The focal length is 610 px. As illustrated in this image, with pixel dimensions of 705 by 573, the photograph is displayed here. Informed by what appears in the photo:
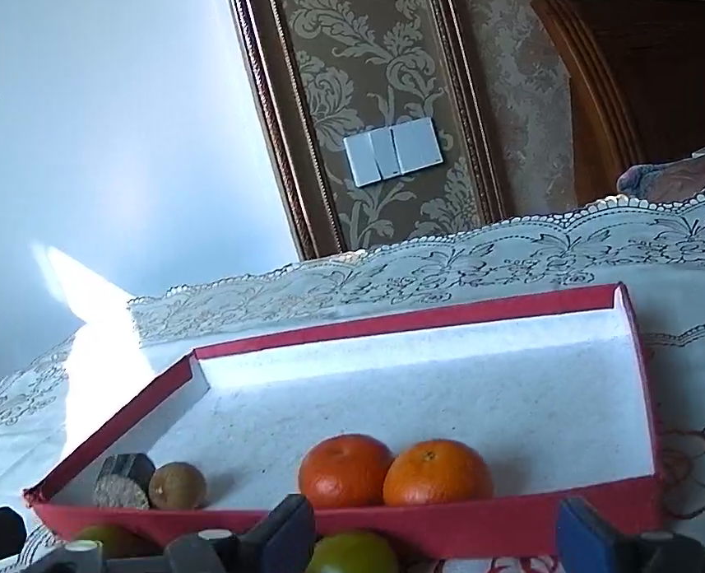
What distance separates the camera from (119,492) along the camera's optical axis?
0.289 m

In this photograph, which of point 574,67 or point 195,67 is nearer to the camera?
point 195,67

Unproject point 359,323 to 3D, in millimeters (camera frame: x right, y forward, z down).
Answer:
(4, 404, 24)

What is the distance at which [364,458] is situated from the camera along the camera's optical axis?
0.248 metres

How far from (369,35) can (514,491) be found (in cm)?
93.5

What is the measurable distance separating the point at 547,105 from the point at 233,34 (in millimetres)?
664

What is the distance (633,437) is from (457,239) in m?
0.424

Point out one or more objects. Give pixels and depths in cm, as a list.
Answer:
- tray (493, 530): 19.7 cm

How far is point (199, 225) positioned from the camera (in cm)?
101.4

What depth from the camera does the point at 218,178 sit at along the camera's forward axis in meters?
1.005

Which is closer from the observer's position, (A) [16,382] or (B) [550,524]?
(B) [550,524]

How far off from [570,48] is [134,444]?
3.698 feet

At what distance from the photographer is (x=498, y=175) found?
1195 mm

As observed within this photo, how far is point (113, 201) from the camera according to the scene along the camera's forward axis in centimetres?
96.6

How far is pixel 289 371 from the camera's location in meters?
0.425

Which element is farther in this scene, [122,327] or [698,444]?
[122,327]

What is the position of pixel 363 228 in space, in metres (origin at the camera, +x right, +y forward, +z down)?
(0.017, 1.057, -0.100)

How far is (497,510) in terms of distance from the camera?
19.2 cm
